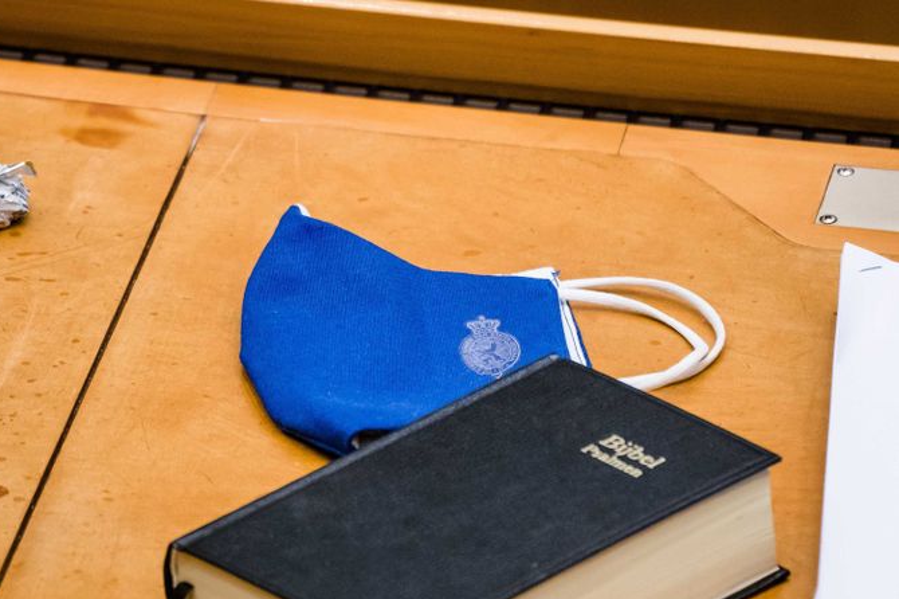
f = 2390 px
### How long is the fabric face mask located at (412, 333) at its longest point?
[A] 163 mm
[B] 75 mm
A

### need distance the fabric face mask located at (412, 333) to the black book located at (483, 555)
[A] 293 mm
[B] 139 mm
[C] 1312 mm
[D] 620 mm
B

